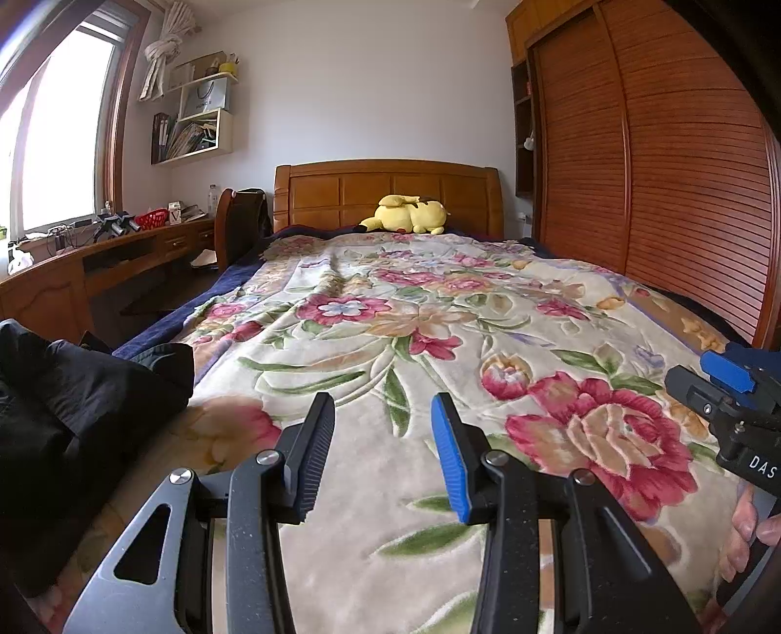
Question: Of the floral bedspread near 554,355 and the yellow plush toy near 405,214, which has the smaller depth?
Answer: The floral bedspread.

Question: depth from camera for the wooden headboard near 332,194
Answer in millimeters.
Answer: 1719 millimeters.

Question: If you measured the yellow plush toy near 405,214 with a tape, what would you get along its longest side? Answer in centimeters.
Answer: 39.0 centimeters.

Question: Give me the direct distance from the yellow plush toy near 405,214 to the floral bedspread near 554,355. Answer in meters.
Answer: 1.286 meters.

